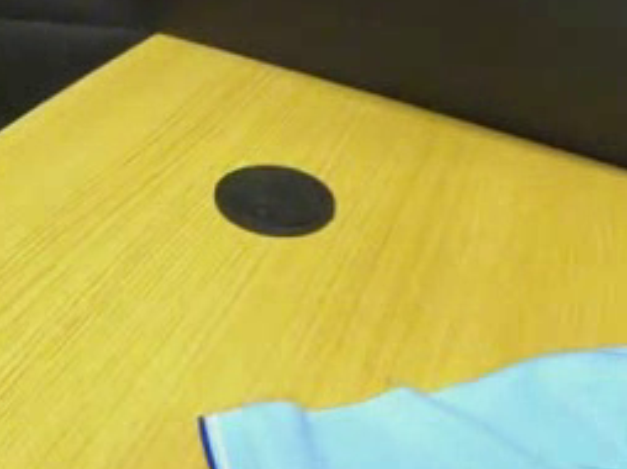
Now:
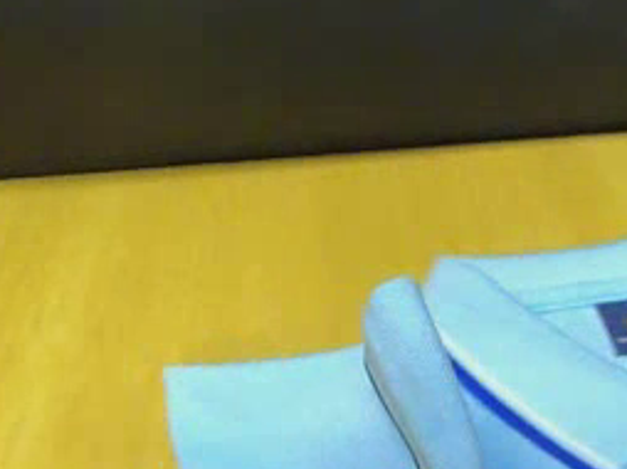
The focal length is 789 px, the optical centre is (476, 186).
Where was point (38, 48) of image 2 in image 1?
[530, 12]
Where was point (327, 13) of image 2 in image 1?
out of view
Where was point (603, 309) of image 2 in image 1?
out of view
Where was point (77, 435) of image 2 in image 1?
[517, 347]
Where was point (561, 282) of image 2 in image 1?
out of view
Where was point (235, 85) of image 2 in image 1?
out of view
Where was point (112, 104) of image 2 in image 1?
[560, 83]
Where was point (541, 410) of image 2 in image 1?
out of view
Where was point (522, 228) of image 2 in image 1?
out of view
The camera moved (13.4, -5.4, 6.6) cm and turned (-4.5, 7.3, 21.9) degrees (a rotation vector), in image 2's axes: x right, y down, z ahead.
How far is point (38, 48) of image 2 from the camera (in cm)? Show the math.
Same point in image 1: (530, 12)
Lens distortion: too large to triangulate
Depth ≈ 32.0 cm
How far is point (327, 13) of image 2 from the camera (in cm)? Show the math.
Same point in image 1: out of view, so can't triangulate
Depth ≈ 33.9 cm
